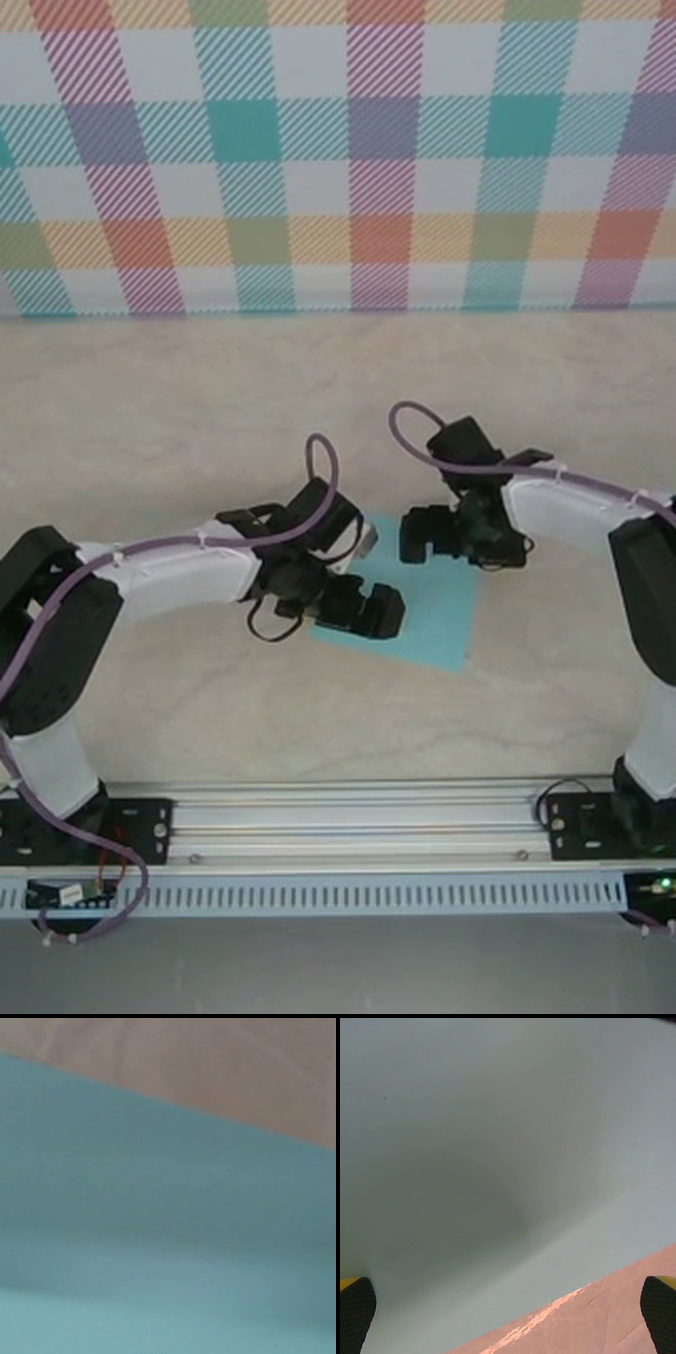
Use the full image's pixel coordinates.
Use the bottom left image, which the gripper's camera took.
> what is distance of point (97,1324) to the camera
About 107 millimeters.
> Estimate, in the real 3D scene, the distance from point (78,1255) to the sheet at pixel (97,1254).
About 4 millimeters.
> Depth to the sheet at pixel (97,1254), please.
About 102 millimeters.
> How far away from the viewer does point (111,1314) sit?
About 106 millimeters.
> how far is point (236,1121) from point (111,1314) in real life
About 50 millimeters.
